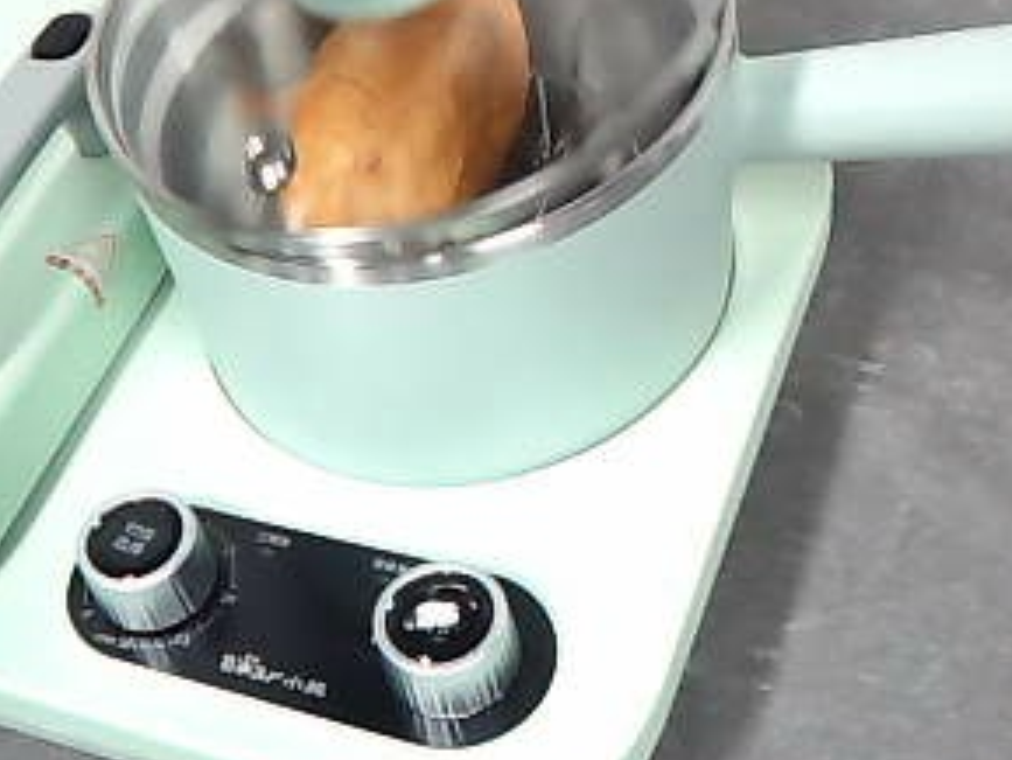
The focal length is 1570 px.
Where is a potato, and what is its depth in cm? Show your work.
Pixel: (404, 103)
Edges: (294, 157), (531, 62)
Size in pixels = √((531 − 294)² + (157 − 62)²) = 255 px
Actual size ≈ 6.8 cm
Depth = focal length × actual size ÷ size in pixels = 1570 × 6.8 ÷ 255 = 41.9 cm
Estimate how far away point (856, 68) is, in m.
0.38
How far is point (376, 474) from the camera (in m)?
0.42
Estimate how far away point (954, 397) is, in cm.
46.4
